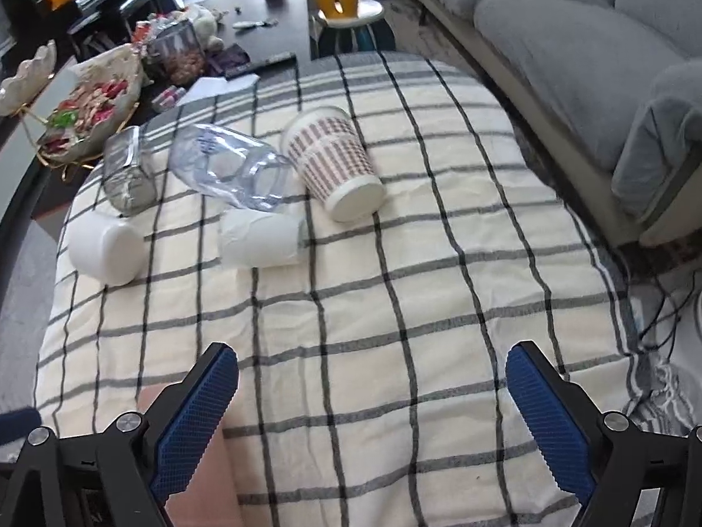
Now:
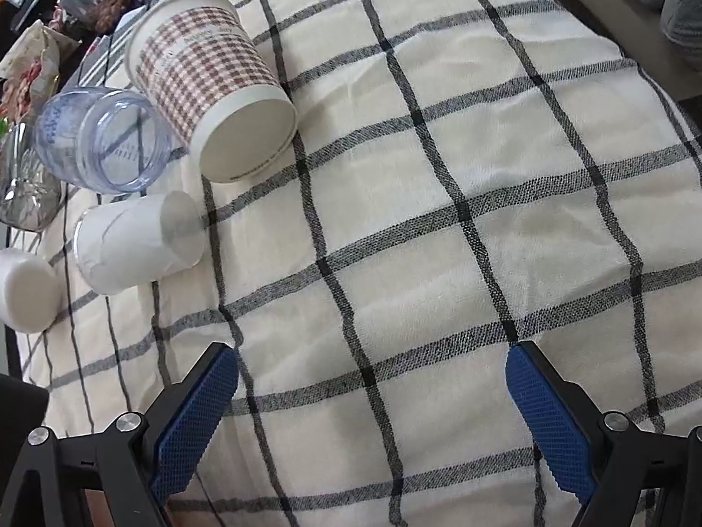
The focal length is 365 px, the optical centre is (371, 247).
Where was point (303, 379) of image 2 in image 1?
[362, 334]
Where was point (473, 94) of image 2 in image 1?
[473, 208]
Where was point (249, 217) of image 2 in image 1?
[340, 246]
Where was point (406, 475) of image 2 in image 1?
[419, 394]
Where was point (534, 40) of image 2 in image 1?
[509, 186]
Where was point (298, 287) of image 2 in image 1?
[368, 286]
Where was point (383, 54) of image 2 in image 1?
[429, 179]
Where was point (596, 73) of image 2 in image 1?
[539, 205]
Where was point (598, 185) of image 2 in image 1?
[530, 257]
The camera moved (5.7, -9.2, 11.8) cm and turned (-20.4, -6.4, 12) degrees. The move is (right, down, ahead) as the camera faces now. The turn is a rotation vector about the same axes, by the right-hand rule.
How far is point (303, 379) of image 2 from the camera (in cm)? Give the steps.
Same point in image 1: (362, 334)
Lens distortion: too large to triangulate
Estimated depth: about 15.0 cm
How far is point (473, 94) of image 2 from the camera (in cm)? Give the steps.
Same point in image 1: (473, 208)
Lens distortion: too large to triangulate
Estimated depth: about 15.1 cm
